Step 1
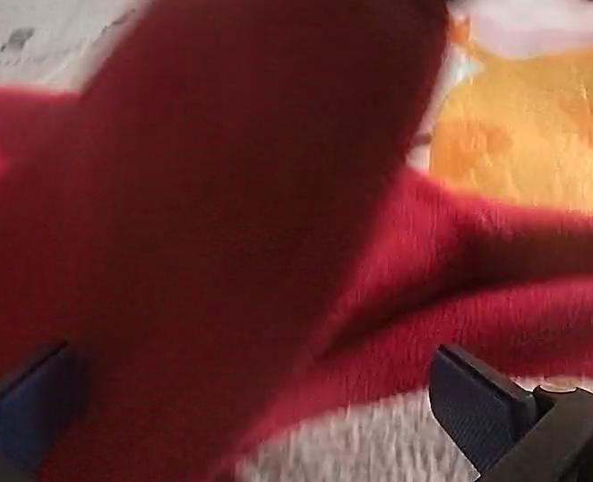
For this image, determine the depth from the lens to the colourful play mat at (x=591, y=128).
32.1 cm.
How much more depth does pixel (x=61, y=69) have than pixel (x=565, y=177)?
12.6 cm.
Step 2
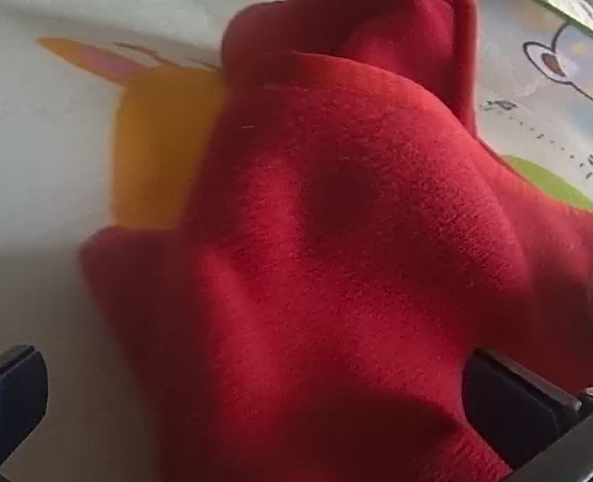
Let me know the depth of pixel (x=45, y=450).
16.9 cm.
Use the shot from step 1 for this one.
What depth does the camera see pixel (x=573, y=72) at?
36.1 cm.
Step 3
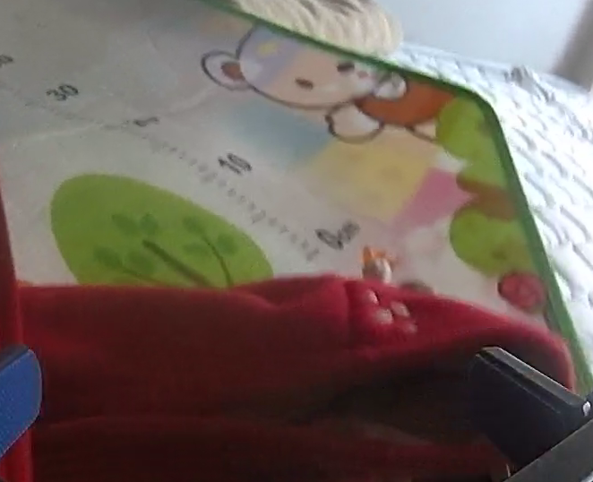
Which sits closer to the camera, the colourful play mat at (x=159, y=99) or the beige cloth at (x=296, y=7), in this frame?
The colourful play mat.
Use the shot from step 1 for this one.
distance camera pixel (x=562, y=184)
29.2 cm.
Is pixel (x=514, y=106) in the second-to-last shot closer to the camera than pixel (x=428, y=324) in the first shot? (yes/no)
No.
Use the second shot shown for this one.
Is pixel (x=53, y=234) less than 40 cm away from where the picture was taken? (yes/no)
Yes.
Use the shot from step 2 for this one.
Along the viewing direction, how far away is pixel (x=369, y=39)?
33.0 cm.
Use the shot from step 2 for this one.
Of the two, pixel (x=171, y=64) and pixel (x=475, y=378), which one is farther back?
Pixel (x=171, y=64).
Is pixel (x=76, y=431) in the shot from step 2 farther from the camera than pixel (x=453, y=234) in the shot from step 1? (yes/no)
No.
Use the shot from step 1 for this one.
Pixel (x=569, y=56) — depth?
37.0 cm.
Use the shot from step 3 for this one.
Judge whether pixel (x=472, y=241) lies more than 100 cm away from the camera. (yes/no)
No.
